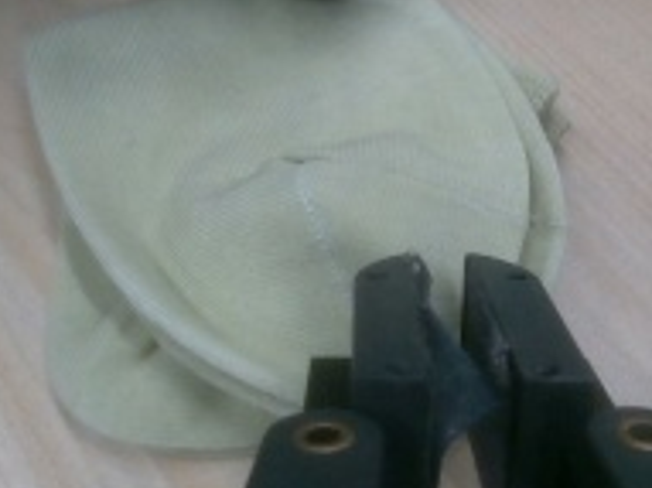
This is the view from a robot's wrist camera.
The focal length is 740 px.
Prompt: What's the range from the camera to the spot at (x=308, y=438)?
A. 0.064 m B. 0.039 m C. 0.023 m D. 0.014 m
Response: A.

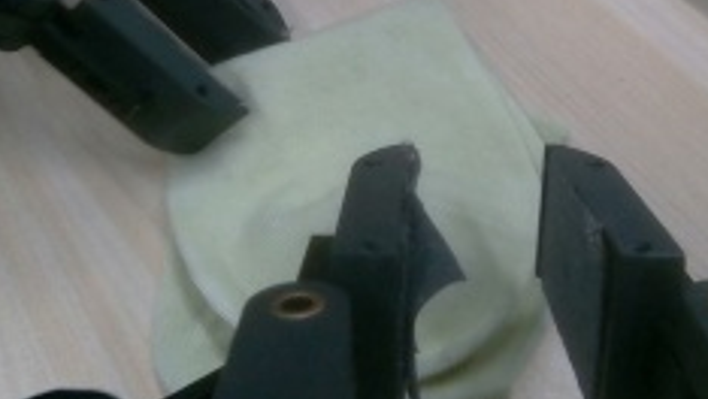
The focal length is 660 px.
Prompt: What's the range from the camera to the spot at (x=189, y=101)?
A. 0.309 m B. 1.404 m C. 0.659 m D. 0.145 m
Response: D.

